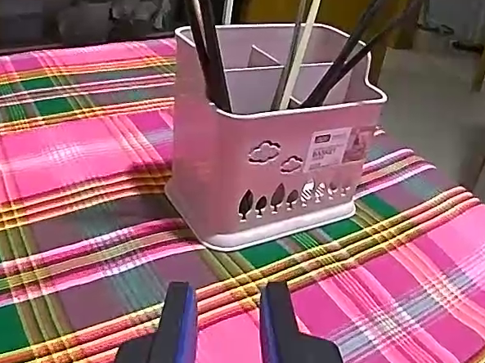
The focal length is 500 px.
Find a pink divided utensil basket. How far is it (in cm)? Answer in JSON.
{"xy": [254, 176], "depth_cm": 35.3}
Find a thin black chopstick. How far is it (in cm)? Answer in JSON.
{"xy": [208, 24], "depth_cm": 30.3}
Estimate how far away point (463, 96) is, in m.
2.840
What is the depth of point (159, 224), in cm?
38.7
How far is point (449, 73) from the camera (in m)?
3.203
